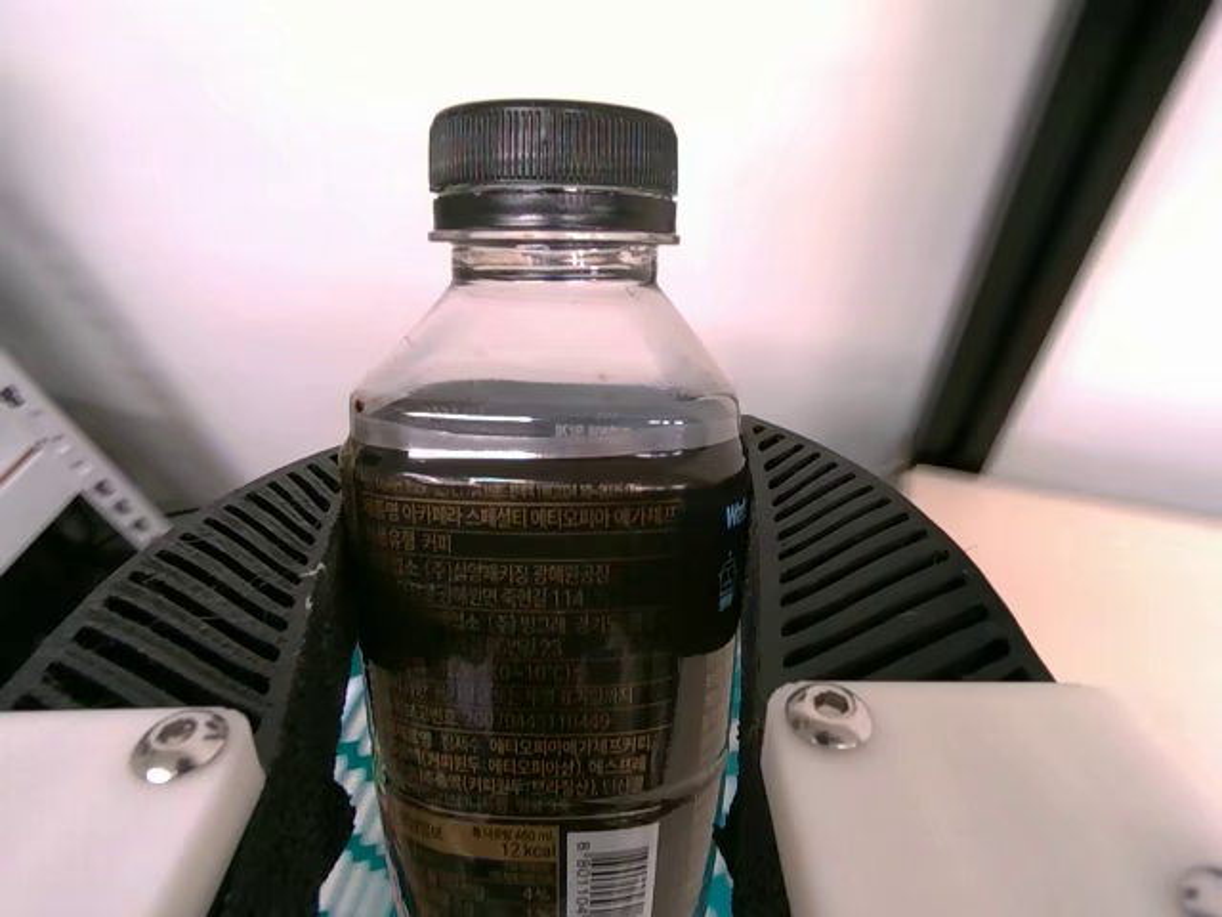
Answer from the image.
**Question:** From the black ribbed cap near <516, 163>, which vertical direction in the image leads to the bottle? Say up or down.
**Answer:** down

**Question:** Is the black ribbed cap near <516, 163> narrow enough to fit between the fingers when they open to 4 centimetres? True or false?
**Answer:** true

